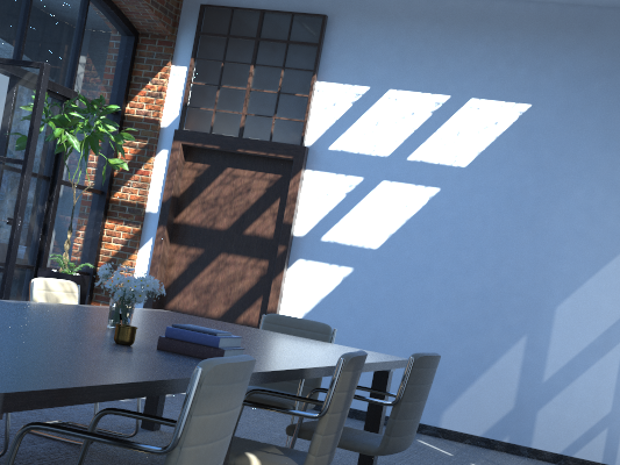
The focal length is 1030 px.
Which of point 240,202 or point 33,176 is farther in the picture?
point 240,202

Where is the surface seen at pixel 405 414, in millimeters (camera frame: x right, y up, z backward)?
(504, -963, -5427)

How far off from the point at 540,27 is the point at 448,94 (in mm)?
991

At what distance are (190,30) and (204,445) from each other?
25.7ft

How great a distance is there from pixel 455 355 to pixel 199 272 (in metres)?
2.67

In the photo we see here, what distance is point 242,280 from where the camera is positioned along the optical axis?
10.0 metres

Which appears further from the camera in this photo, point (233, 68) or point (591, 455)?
point (233, 68)

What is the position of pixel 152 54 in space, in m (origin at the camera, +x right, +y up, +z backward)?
(-1.59, 1.80, -10.45)

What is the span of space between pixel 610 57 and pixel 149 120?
4434mm

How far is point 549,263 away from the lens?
908 centimetres

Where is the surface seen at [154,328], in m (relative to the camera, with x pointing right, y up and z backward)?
(-0.81, -0.50, -5.30)

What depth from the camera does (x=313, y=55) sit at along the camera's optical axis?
9912 millimetres

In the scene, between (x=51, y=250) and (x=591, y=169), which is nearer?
(x=591, y=169)

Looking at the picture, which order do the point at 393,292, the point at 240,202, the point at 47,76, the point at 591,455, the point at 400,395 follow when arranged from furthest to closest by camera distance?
the point at 240,202 → the point at 393,292 → the point at 591,455 → the point at 47,76 → the point at 400,395

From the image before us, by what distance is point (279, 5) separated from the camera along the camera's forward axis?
1012cm

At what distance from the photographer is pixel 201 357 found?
412cm

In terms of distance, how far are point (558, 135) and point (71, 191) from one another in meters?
4.57

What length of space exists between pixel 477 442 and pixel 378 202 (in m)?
2.35

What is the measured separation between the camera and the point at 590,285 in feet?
29.4

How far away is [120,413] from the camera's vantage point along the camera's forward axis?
355 cm

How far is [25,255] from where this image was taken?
30.6 feet

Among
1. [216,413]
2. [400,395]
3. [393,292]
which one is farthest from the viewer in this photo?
[393,292]

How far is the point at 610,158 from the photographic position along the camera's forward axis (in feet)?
29.6
